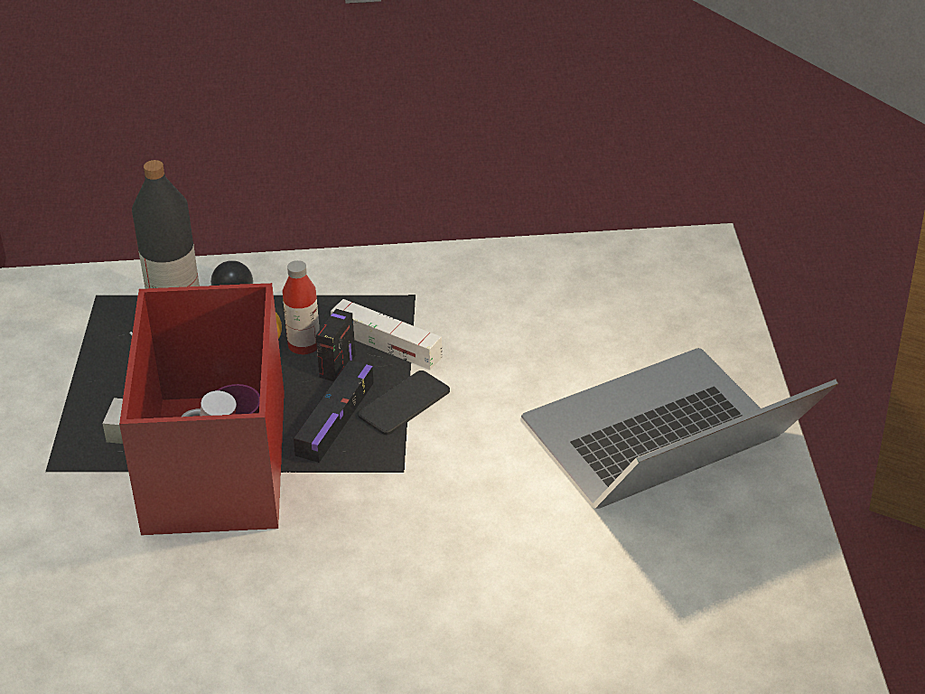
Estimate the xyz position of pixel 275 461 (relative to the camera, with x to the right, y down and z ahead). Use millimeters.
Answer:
(-273, 167, 2586)

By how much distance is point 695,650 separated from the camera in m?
2.39

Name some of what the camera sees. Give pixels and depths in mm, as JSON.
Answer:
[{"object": "box", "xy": [393, 335], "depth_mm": 2841}, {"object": "phone", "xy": [404, 402], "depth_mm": 2770}]

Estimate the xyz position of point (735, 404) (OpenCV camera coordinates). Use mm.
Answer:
(425, 89, 2749)

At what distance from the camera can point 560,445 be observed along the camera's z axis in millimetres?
2684

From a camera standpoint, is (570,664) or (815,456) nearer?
(570,664)

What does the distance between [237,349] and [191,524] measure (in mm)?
309

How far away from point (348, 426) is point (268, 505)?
9.61 inches

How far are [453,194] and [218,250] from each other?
617mm

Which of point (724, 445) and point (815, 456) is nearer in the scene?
point (724, 445)

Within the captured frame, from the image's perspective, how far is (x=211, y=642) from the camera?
241.7cm

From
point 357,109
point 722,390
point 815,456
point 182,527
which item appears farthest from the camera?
point 357,109

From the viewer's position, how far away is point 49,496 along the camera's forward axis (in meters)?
2.64

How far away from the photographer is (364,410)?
9.046 ft

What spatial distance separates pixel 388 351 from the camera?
2869 mm

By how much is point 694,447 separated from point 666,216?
1.98 meters

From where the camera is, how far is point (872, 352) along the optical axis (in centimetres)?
399.0

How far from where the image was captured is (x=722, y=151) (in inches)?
181.77
